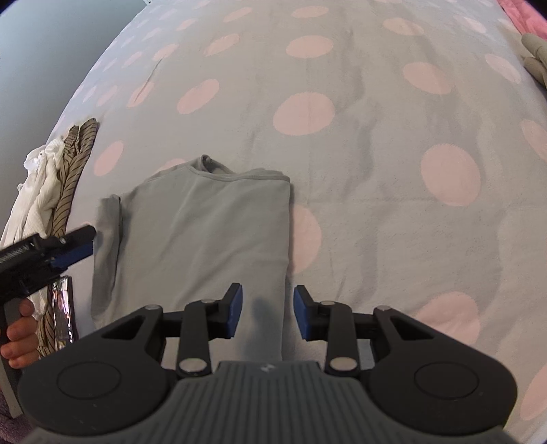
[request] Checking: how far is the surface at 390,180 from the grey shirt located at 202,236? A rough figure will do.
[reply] About 20 centimetres.
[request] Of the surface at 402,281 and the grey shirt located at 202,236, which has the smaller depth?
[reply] The surface at 402,281, I think.
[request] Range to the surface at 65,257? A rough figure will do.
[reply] Roughly 21 centimetres.
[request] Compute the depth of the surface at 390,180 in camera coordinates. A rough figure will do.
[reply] Approximately 23 centimetres.
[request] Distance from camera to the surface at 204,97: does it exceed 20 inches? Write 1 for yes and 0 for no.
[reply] 0
